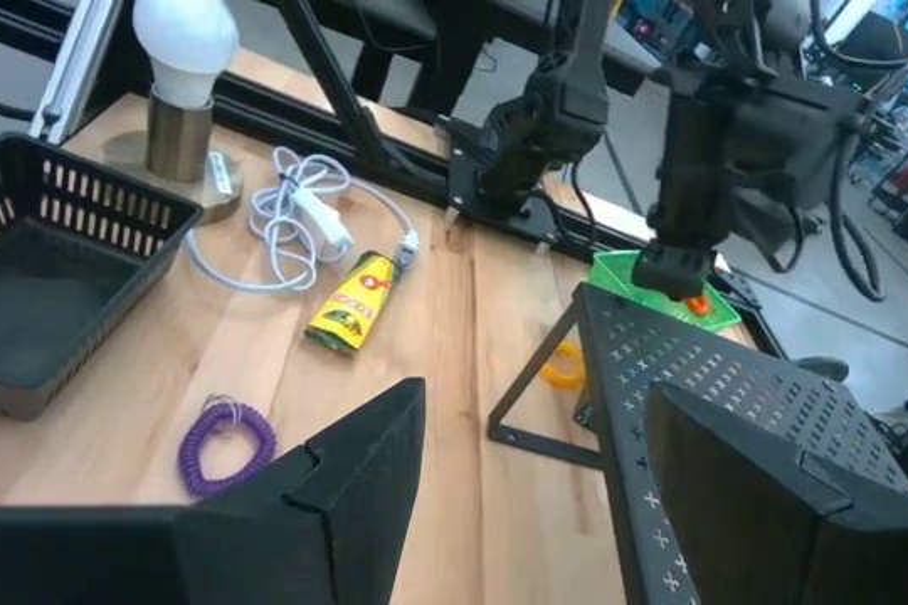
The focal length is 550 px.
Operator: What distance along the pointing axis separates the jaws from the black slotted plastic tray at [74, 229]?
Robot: 24.5 centimetres in the pointing direction.
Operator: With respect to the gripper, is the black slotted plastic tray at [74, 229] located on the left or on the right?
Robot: Left, no doubt.
